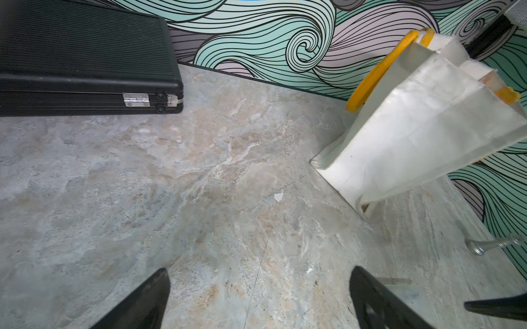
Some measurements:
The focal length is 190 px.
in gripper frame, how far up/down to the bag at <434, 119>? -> Move 1.2 in up.
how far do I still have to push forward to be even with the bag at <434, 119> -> Roughly 7.3 in ahead of the tips.
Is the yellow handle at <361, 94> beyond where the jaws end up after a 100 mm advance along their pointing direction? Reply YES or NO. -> YES.
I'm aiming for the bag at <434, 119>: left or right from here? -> Right, no doubt.
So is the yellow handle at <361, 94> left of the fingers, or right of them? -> The yellow handle at <361, 94>? right.
